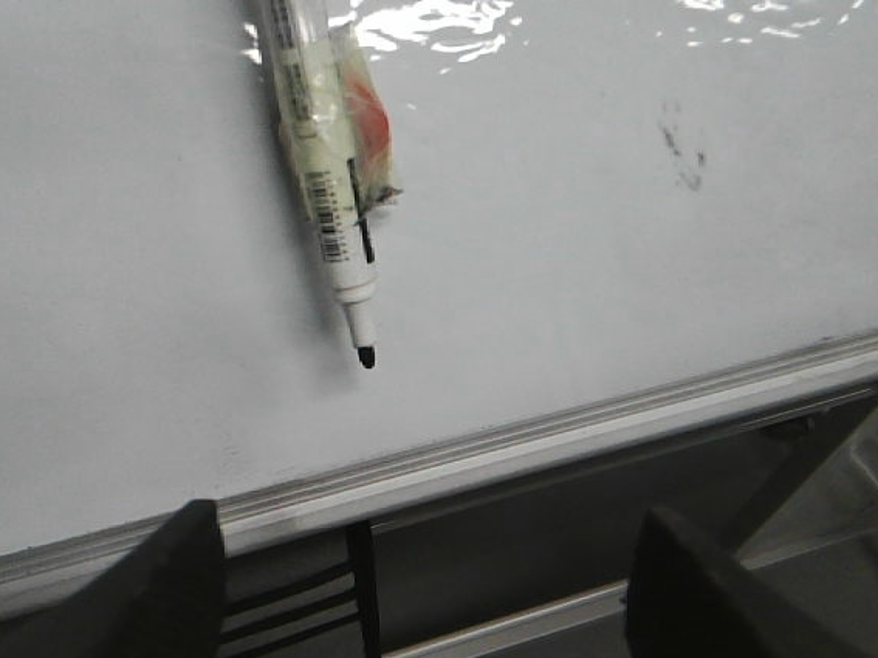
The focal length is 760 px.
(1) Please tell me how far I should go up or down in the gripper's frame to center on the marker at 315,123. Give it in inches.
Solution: 2.2 inches up
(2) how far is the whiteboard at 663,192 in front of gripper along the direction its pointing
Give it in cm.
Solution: around 14.8 centimeters
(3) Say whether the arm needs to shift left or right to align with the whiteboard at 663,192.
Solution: right
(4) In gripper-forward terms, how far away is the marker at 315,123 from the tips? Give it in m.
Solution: around 0.095 meters
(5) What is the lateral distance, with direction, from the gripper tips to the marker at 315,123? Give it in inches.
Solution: 1.0 inches to the left
